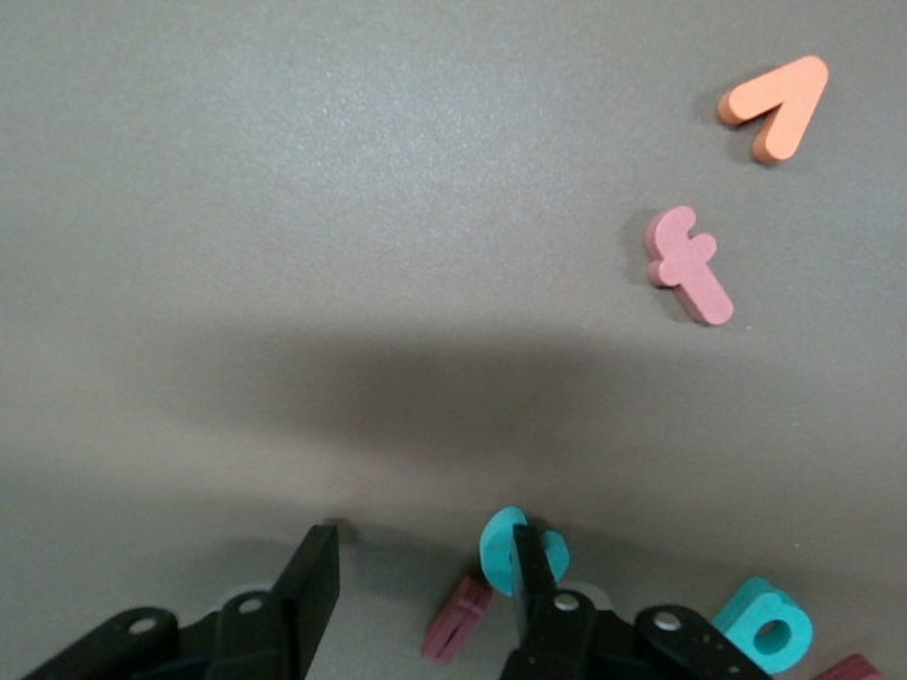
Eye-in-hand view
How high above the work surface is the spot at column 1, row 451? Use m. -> 0.000 m
